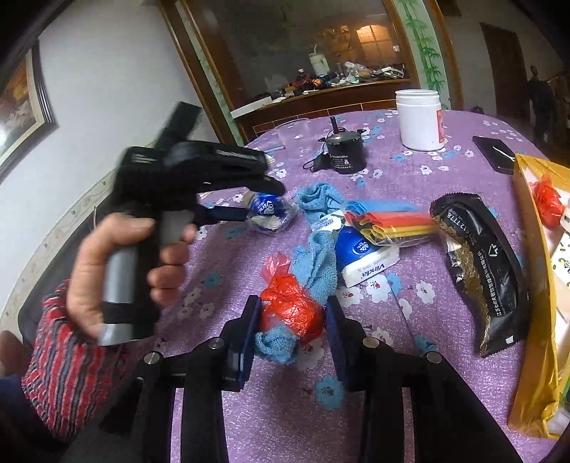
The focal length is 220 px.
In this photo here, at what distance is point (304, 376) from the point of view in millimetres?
128

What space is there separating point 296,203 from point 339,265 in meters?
0.145

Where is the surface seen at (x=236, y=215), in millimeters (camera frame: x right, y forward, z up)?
(-67, 261, 36)

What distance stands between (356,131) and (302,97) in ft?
2.874

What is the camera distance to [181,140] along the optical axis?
0.149 metres

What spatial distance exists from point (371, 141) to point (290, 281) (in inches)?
15.58

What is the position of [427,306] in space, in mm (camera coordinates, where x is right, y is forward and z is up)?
(99, 132, -44)

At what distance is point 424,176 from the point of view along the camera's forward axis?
0.820 feet

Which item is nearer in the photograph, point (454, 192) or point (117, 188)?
point (117, 188)

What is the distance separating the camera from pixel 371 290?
162 millimetres

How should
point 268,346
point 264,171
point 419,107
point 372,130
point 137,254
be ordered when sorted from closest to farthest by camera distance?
point 268,346 → point 137,254 → point 264,171 → point 419,107 → point 372,130

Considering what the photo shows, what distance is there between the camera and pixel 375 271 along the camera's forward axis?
0.167 m

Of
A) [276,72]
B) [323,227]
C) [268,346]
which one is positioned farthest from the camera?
[276,72]

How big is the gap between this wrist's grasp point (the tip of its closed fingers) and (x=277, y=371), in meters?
0.053

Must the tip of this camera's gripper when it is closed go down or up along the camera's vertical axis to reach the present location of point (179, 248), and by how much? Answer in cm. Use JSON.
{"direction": "up", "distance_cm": 3.4}

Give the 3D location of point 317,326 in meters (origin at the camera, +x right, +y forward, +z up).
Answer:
(0.013, 0.105, -0.041)

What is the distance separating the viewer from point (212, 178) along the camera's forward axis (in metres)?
0.154

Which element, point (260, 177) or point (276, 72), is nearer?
point (260, 177)

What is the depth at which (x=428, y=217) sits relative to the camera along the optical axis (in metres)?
0.162

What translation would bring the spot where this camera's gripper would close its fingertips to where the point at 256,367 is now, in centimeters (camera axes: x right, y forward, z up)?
(-2.6, 1.2, -5.3)

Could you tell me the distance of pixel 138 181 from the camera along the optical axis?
0.371 ft

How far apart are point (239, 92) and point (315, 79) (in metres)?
0.635

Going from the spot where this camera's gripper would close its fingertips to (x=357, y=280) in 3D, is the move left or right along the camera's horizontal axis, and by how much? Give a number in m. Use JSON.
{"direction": "right", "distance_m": 0.052}

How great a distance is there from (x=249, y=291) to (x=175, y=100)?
6.368 ft

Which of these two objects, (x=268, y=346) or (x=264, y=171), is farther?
(x=264, y=171)

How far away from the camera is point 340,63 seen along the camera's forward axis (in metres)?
0.953

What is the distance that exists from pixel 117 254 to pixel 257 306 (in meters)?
0.102
